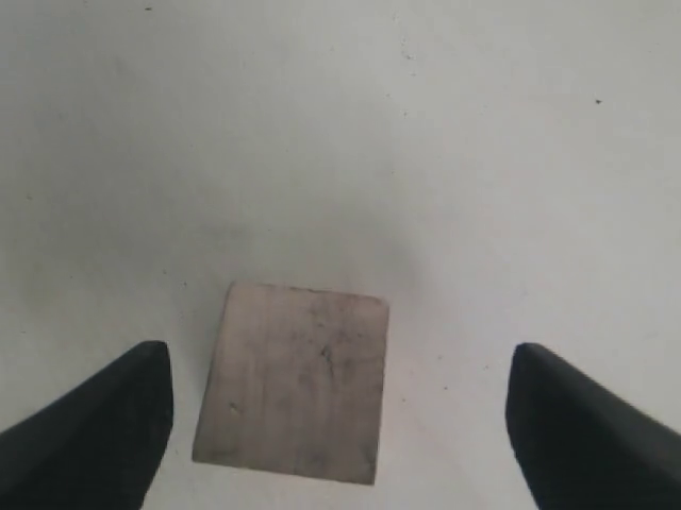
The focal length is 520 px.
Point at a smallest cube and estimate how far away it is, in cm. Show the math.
Pixel: (295, 380)
Edges: (282, 472), (307, 289)
Span in pixels = sqrt((307 - 282)^2 + (472 - 289)^2) = 185 px
Actual span: about 3.9 cm
Depth = focal length * actual span / span in pixels = 520 * 3.9 / 185 = 11.0 cm
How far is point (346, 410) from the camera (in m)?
0.113
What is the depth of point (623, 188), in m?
0.185
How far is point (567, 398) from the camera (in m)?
0.094
